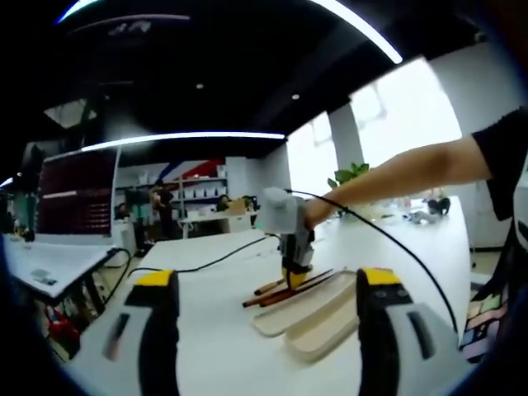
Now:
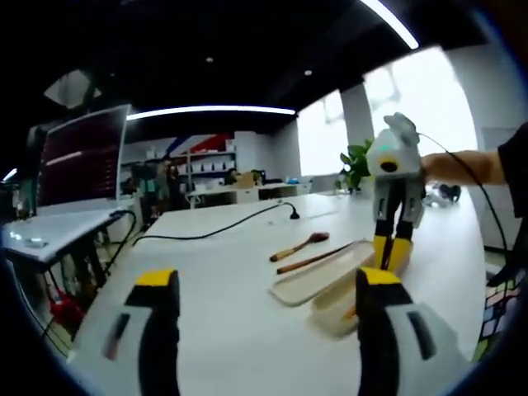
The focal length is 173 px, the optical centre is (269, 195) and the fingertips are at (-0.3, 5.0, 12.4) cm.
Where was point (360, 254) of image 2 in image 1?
[340, 285]
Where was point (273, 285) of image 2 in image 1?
[255, 318]
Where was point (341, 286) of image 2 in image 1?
[318, 316]
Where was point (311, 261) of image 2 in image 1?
[293, 294]
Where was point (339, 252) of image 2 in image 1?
[320, 284]
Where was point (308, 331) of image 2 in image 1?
[284, 360]
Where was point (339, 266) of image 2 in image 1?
[319, 298]
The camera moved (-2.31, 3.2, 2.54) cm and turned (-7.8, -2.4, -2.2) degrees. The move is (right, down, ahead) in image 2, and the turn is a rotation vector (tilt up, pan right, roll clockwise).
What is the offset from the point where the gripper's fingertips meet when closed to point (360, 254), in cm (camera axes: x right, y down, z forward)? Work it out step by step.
Same point in image 1: (340, 285)
Lens distortion: too large to triangulate
Depth ~ 27.8 cm
Right of the camera ~ 17.2 cm
Down from the camera ~ 11.0 cm
Offset = (right, down, depth) - fingertips = (17.2, 11.0, 27.8) - (-0.3, 5.0, 12.4) = (17.5, 6.0, 15.4) cm
Is that point where the fingertips would close? no
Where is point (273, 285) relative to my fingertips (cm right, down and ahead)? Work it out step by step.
Same point in image 1: (255, 318)
Lens distortion: too large to triangulate
Depth ~ 21.9 cm
Right of the camera ~ 0.6 cm
Down from the camera ~ 12.6 cm
Offset = (right, down, depth) - fingertips = (0.6, 12.6, 21.9) - (-0.3, 5.0, 12.4) = (0.9, 7.6, 9.5) cm
Is that point where the fingertips would close? no
